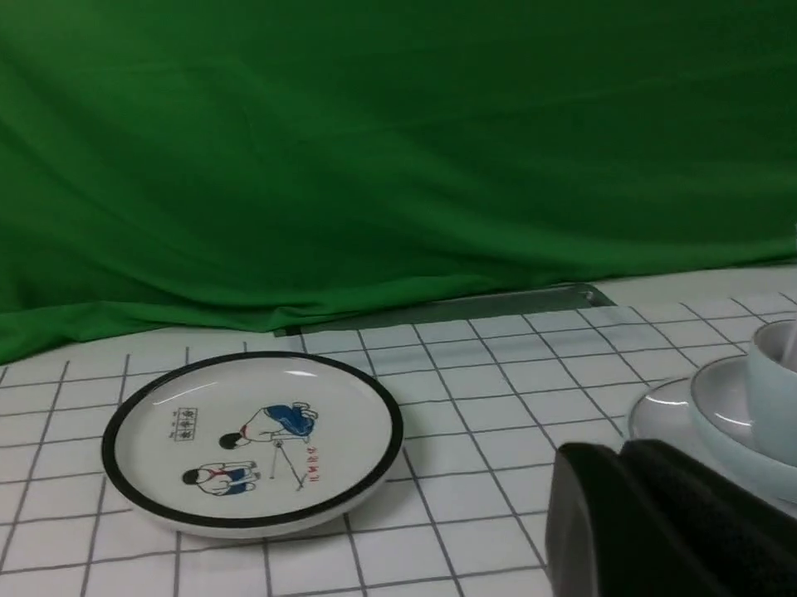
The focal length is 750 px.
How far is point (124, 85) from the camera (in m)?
0.57
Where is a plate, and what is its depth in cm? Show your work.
Pixel: (250, 444)
Edge pixels: (102, 459), (402, 431)
Size in the image = √((402 - 102)² + (459 - 431)²) = 301 px
Real size ≈ 18.1 cm
Depth = focal length · real size / size in the image = 750 · 18.1 / 301 = 45.1 cm
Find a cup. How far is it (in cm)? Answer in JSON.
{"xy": [796, 403], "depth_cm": 39.2}
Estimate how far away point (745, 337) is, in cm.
60.0
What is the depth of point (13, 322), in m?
0.60
